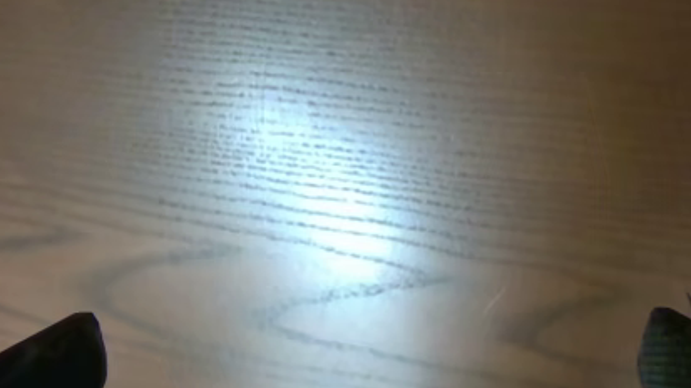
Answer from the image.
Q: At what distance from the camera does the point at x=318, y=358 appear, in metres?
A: About 0.320 metres
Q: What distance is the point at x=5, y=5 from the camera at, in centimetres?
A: About 23.1 centimetres
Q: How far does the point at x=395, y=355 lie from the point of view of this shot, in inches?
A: About 12.2 inches
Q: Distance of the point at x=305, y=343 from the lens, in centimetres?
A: About 31.5 centimetres
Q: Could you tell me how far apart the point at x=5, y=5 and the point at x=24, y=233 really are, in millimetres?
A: About 123 millimetres
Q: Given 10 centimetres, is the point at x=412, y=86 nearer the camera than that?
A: No
